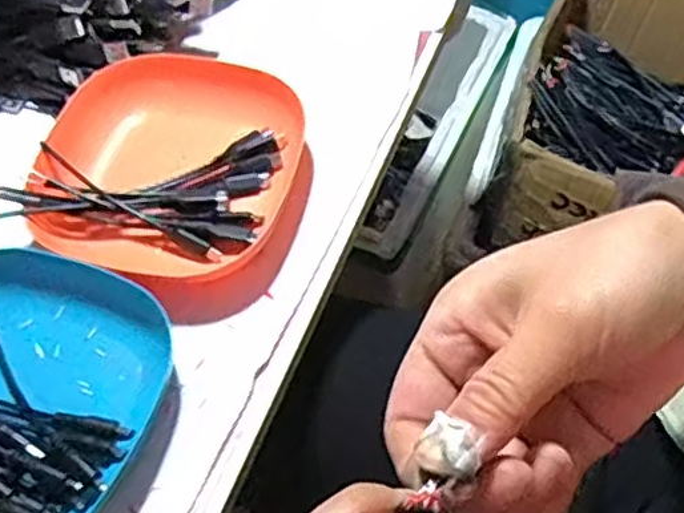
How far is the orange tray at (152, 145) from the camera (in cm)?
44.0
